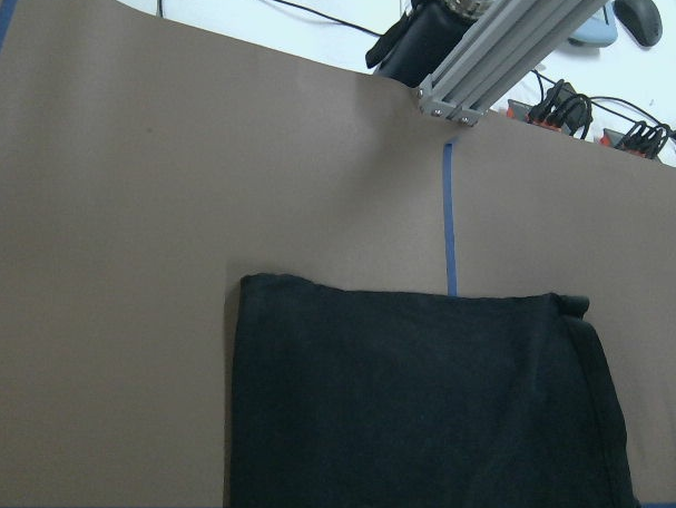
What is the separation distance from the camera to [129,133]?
412mm

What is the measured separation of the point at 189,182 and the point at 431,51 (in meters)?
0.270

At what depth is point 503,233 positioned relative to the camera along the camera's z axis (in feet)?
1.708

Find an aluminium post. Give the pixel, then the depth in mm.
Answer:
(505, 39), 436 mm

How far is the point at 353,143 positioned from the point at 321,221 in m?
0.091

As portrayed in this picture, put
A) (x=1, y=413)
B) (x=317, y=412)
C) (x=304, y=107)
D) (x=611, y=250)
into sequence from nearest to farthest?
(x=1, y=413) < (x=317, y=412) < (x=304, y=107) < (x=611, y=250)

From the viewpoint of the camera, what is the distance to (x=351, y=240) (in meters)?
0.455

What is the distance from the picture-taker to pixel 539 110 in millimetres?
683

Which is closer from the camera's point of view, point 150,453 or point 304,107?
point 150,453

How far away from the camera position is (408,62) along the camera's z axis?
53.4cm

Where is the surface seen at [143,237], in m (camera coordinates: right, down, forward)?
(-0.146, -0.012, 0.390)

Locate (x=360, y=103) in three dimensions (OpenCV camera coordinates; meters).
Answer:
(0.022, -0.148, 0.507)

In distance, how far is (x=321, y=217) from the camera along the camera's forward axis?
45.1 centimetres

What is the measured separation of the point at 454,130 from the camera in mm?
541

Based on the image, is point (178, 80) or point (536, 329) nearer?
point (178, 80)

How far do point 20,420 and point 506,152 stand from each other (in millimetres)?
496

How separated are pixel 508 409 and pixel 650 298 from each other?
9.76 inches

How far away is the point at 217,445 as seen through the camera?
14.26 inches
